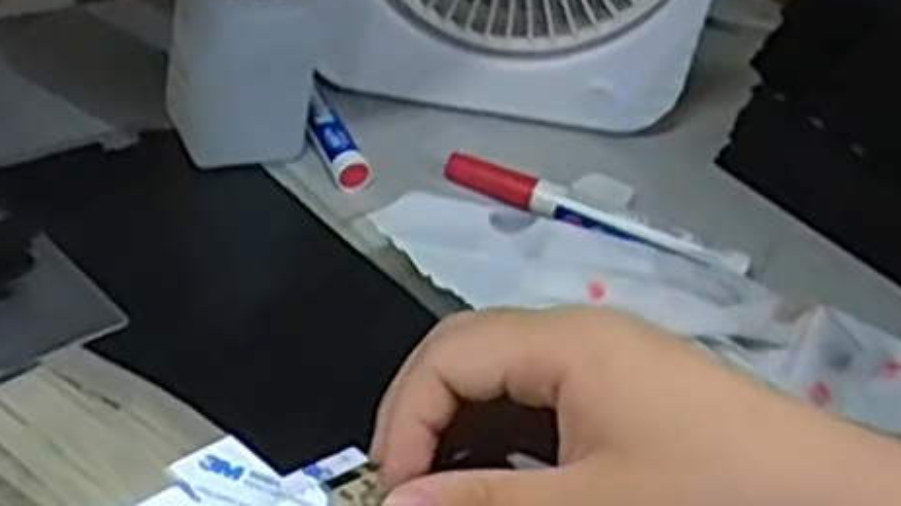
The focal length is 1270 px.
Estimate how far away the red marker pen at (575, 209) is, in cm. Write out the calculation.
Edge pixels: (444, 164), (749, 270)
True size across the line of sight ≈ 14.4 cm
Size in the image = √((749 − 444)² + (270 − 164)²) = 323 px
Depth = focal length × true size ÷ size in the image = 1270 × 14.4 ÷ 323 = 56.6 cm
